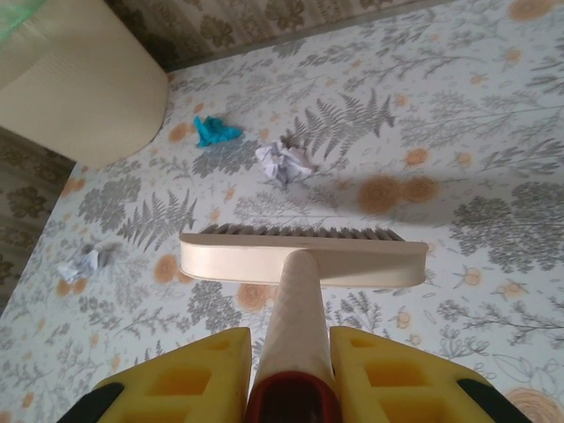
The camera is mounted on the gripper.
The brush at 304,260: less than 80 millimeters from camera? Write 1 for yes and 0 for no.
0
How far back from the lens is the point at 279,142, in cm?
42.2 centimeters
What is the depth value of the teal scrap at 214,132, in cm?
46.8 centimeters
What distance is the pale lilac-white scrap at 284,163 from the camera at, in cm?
41.3 centimeters
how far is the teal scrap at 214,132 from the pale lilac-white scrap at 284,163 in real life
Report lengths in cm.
12.0 centimeters
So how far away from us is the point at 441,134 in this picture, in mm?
360 millimeters
